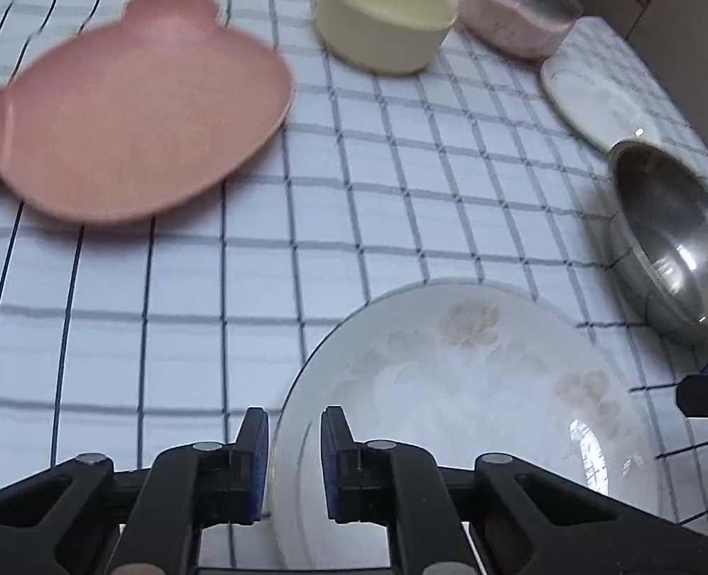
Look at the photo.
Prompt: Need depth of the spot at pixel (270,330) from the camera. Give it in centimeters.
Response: roughly 25.9 centimeters

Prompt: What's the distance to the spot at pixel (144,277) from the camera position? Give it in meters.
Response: roughly 0.253 meters

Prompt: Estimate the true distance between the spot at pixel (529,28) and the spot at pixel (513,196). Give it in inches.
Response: roughly 7.4 inches

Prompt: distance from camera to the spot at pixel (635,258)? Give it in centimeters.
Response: roughly 30.6 centimeters

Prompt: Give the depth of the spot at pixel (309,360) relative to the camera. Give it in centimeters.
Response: roughly 23.3 centimeters

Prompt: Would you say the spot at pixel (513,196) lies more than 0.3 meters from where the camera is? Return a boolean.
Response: true

